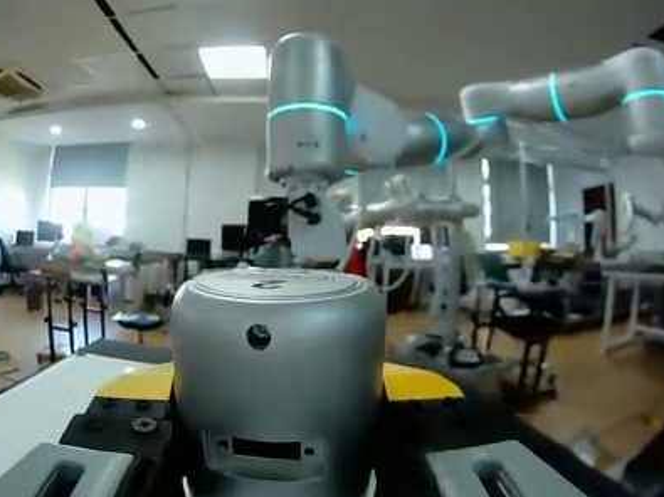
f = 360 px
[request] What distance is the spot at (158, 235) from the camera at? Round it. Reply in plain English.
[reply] That's 15 feet.
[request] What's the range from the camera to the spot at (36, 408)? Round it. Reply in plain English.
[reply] 1 foot from the camera.
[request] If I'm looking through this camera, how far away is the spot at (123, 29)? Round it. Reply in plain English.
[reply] I'd say 7 feet.
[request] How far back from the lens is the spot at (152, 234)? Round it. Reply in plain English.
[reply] Somewhere near 15 feet.
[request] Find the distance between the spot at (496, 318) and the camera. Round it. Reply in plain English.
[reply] The camera is 8 feet from the spot at (496, 318).
